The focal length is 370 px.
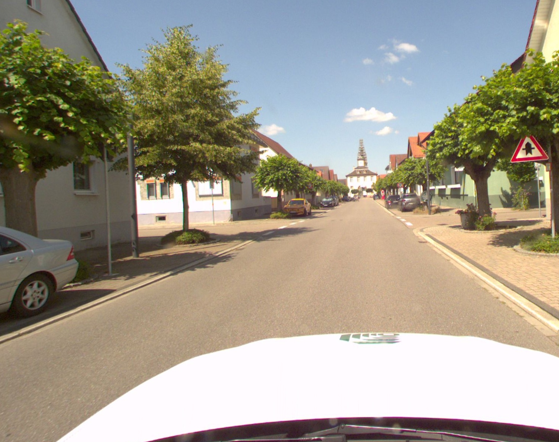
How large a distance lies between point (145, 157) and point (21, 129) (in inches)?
237

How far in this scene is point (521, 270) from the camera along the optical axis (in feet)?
20.2

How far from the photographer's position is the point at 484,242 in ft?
31.8

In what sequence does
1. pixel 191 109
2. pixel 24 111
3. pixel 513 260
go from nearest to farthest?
pixel 513 260 → pixel 24 111 → pixel 191 109

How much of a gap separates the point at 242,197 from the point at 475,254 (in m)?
25.0

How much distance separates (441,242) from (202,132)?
365 inches

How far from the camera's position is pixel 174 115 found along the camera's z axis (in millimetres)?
13276

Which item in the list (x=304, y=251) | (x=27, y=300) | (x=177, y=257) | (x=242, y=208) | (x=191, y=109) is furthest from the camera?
(x=242, y=208)

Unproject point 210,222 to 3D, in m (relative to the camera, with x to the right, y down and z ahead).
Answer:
(-4.79, 0.01, 29.89)

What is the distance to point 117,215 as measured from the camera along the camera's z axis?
16.8 m

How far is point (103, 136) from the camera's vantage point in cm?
822

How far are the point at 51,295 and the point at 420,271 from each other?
6198 millimetres

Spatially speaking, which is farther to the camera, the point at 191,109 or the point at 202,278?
the point at 191,109

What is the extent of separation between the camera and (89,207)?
604 inches

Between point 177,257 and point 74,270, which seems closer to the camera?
point 74,270

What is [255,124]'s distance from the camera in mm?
15147

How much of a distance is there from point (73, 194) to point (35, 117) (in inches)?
262

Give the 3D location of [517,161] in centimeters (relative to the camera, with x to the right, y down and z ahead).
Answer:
(541, -131, 734)

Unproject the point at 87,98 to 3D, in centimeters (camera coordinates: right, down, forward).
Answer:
(-377, -250, 846)

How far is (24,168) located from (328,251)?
6.77 metres

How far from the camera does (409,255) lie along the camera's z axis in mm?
8862

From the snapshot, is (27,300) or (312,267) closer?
(27,300)

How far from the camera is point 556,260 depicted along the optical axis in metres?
6.49
